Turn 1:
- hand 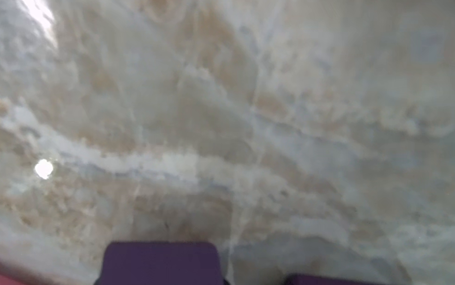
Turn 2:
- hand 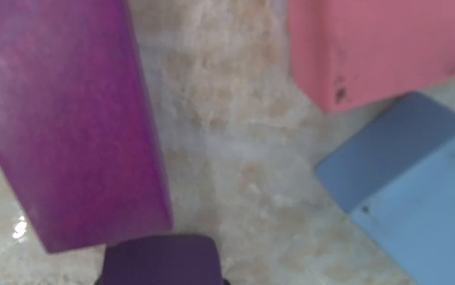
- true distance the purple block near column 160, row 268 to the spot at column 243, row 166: 3.1 centimetres.
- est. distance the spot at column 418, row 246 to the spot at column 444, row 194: 1.6 centimetres.
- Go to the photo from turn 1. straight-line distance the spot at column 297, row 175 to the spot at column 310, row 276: 3.7 centimetres.
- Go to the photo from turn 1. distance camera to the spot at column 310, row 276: 9.9 centimetres.
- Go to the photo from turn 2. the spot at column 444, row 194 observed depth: 8.0 centimetres.
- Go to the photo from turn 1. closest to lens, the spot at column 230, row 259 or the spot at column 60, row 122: The spot at column 60, row 122.
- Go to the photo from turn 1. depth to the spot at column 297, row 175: 7.6 centimetres.
